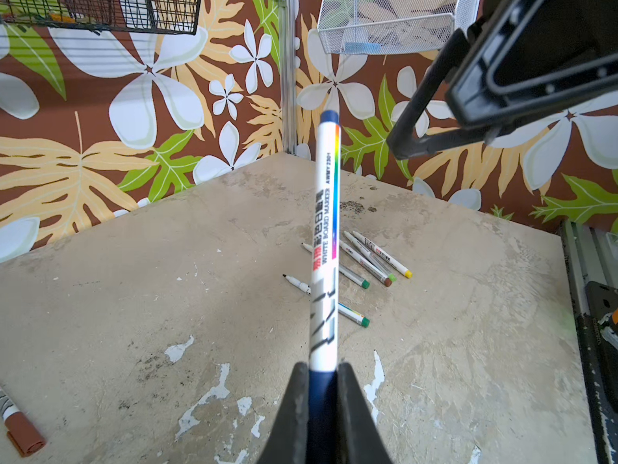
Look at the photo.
<question>Work out how far point <200, 49> is from the camera's viewpoint.</question>
<answer>56.7 cm</answer>
<question>Depth to point <248, 94>, please.</question>
<answer>70.0 cm</answer>
<question>Which has more distance from the camera: point <507, 440> or point <245, 66>?</question>
<answer>point <245, 66></answer>
<question>Which has the larger depth value, point <372, 72> or point <561, 313>?</question>
<answer>point <372, 72></answer>
<question>If I'm looking through this camera, how far away is point <103, 364>?</question>
<answer>28.5 cm</answer>
<question>need distance point <561, 313> to point <248, 94></question>
<answer>75.2 cm</answer>
